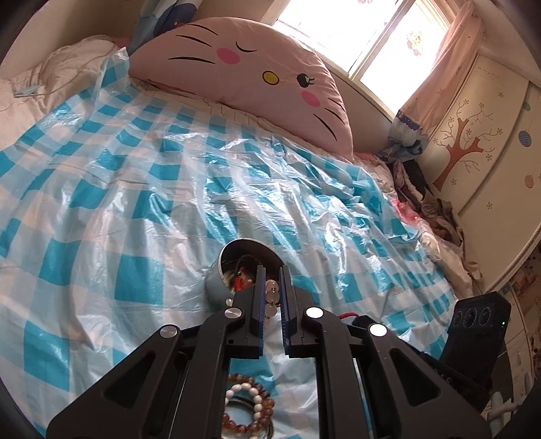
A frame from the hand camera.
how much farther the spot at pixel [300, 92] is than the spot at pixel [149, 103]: 23 centimeters
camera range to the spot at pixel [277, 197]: 44 centimeters
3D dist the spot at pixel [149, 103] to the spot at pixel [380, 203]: 84 centimeters
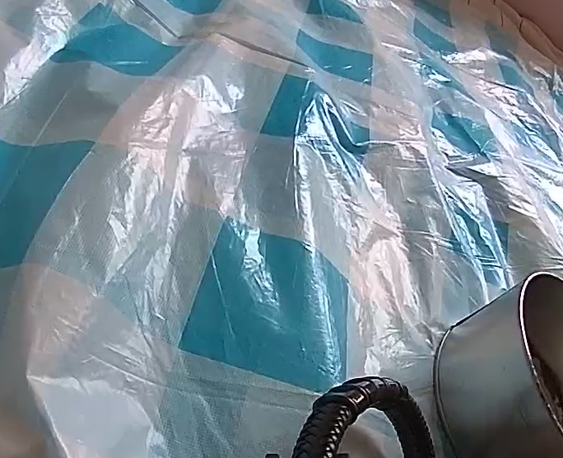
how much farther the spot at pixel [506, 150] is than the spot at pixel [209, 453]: 26 centimeters
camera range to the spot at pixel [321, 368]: 16 centimeters
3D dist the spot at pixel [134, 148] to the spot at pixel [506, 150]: 32 centimeters
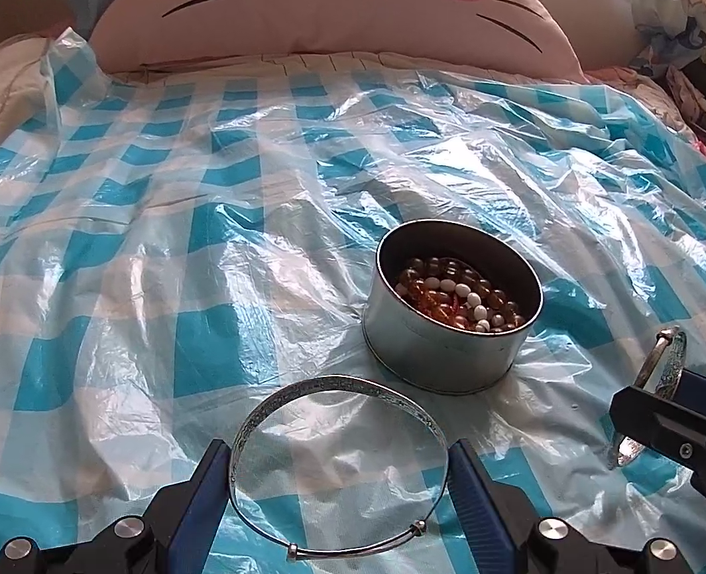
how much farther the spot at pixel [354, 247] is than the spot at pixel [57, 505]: 16 centimeters
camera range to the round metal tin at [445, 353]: 19 centimeters
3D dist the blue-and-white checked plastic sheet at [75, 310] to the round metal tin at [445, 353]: 22 centimeters
